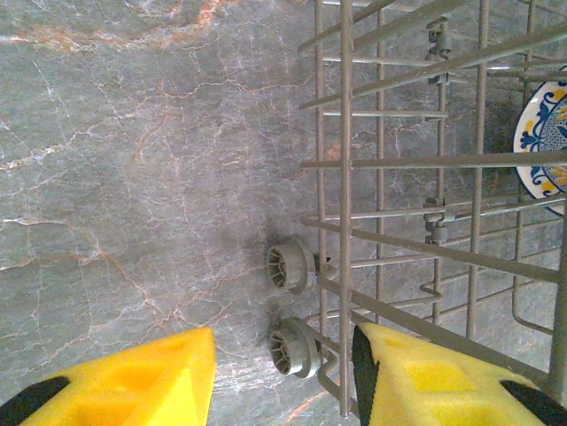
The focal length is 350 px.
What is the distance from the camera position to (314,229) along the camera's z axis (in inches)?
9.31

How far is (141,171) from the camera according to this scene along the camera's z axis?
18.1 centimetres

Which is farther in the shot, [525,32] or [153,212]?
[525,32]

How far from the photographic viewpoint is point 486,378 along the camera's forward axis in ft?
0.207

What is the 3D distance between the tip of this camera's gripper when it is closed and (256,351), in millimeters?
141

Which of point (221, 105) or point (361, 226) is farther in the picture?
point (361, 226)

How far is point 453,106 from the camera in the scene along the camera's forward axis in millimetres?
295

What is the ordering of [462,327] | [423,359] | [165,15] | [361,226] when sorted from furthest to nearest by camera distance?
1. [462,327]
2. [361,226]
3. [165,15]
4. [423,359]

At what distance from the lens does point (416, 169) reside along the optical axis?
0.917 ft

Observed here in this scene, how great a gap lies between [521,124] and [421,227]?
0.116 meters

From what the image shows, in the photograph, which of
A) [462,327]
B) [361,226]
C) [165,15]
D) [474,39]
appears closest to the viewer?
[165,15]

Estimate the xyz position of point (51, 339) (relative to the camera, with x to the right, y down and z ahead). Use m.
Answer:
(-0.110, 0.061, 0.167)

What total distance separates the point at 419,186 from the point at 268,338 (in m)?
0.168

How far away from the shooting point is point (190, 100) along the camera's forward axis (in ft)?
0.621

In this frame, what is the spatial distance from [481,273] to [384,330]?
0.304m

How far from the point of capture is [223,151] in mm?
201

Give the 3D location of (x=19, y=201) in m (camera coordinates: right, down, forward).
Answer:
(-0.118, -0.005, 0.157)

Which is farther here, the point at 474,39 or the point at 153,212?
the point at 474,39

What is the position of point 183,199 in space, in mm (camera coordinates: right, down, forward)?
(-53, -8, 192)

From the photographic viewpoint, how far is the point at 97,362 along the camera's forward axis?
0.234 ft

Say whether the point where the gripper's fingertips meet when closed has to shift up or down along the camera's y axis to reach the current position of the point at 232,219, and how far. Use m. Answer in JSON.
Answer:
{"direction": "up", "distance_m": 0.031}

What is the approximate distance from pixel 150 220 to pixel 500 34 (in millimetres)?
346

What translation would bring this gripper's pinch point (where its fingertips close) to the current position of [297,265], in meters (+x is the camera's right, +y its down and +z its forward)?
(0.009, -0.006, 0.102)

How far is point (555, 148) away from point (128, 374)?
1.110ft

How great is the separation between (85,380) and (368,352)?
2.26 inches

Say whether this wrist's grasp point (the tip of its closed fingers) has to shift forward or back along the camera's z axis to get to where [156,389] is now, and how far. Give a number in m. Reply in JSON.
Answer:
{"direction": "back", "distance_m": 0.032}

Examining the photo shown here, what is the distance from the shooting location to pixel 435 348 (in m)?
0.075
